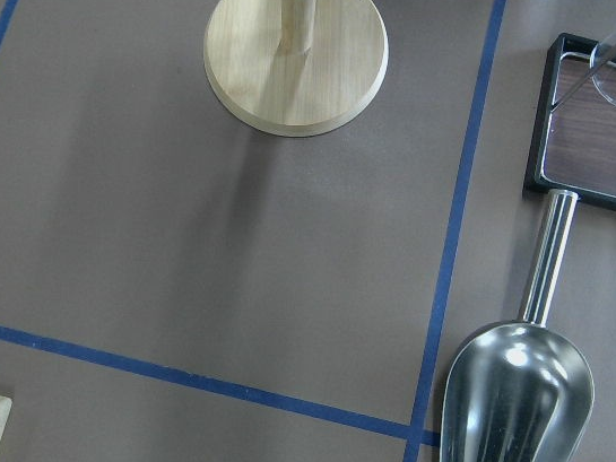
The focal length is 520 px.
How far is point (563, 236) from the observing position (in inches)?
14.24

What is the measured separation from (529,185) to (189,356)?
0.290 metres

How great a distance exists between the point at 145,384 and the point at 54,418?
2.66 inches

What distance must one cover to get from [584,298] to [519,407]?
0.347ft

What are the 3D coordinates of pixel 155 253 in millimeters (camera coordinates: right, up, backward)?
(-116, -17, -396)

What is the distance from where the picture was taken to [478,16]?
444 millimetres

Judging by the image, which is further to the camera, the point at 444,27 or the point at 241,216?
the point at 444,27

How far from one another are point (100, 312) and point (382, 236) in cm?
22.0

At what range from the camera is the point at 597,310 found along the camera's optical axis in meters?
0.399

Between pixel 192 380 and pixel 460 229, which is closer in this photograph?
pixel 192 380

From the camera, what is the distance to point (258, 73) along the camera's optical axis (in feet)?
1.360

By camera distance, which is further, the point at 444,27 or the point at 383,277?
the point at 444,27

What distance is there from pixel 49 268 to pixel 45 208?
47mm

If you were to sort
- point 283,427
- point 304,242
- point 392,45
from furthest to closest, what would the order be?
point 392,45
point 304,242
point 283,427

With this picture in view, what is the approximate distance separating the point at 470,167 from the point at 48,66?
35.1cm

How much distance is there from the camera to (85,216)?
39.9 centimetres

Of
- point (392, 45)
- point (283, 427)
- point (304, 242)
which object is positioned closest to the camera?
point (283, 427)

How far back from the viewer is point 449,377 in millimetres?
366

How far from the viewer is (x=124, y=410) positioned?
0.372 m

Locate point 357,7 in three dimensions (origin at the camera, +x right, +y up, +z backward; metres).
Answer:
(0.040, 0.182, -0.427)

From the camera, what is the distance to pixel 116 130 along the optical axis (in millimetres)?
413

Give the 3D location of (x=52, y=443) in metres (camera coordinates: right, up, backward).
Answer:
(-0.182, -0.151, -0.366)

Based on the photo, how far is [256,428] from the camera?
373mm
